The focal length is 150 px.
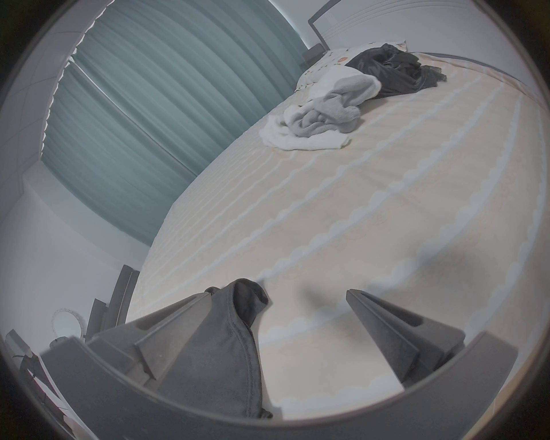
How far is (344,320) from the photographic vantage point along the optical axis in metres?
0.109

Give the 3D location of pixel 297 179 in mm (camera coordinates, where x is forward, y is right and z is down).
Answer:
(265, 41, -75)

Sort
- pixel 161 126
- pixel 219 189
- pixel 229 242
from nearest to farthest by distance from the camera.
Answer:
1. pixel 229 242
2. pixel 219 189
3. pixel 161 126

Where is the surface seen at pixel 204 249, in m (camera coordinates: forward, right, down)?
(0.341, -0.172, 0.071)

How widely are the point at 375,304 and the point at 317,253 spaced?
102mm

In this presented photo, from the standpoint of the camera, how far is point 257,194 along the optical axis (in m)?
0.320

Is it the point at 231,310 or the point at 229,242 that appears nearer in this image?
the point at 231,310

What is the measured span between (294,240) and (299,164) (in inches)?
6.63

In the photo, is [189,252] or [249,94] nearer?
[189,252]

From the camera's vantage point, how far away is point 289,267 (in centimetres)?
17.7

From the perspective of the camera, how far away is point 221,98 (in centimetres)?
108.0

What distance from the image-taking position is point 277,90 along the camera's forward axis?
1.124m

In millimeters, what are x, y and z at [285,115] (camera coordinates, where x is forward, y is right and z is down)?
(348, 30, -280)

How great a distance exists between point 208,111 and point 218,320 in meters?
1.599

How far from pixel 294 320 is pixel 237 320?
0.211 ft

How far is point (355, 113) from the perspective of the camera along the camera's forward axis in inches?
8.61

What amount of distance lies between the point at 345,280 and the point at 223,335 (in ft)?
0.507

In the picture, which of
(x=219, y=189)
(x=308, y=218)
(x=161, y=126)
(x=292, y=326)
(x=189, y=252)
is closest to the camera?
(x=292, y=326)

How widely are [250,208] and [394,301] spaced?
0.279m

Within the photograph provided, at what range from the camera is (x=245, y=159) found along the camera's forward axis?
54.9 cm

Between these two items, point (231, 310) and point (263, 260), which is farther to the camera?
point (263, 260)

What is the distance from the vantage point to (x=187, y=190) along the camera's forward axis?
1.126 m

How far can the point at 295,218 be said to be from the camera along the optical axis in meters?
0.215
